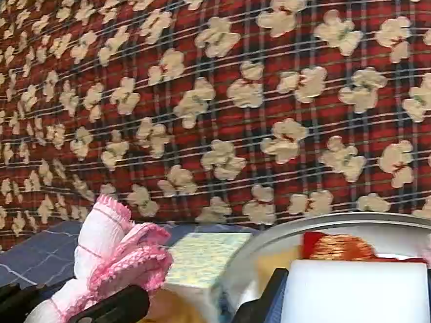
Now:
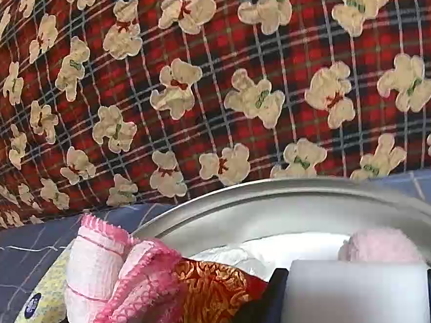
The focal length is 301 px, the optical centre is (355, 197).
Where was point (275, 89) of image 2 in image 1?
[359, 154]
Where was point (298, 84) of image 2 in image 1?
[375, 153]
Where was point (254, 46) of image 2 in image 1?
[348, 120]
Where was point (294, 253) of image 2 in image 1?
hidden
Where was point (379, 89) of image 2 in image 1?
[430, 162]
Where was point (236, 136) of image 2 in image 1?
[324, 184]
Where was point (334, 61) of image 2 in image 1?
[402, 139]
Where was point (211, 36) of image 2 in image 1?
[318, 108]
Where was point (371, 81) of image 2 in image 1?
[425, 156]
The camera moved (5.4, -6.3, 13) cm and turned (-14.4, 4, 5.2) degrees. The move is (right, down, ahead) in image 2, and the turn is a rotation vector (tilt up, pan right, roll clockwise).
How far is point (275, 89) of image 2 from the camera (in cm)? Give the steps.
Match in image 1: (359, 154)
Lens distortion: too large to triangulate
Estimated depth ≈ 32.8 cm
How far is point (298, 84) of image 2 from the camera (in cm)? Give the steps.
Match in image 1: (375, 153)
Lens distortion: too large to triangulate
Estimated depth ≈ 33.1 cm
